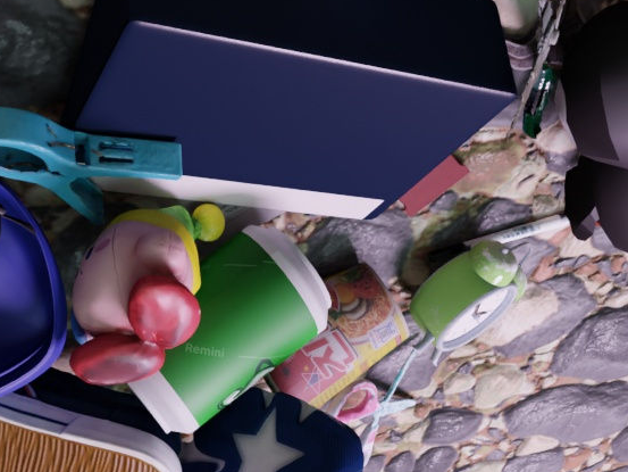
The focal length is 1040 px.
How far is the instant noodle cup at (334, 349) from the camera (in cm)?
78.9
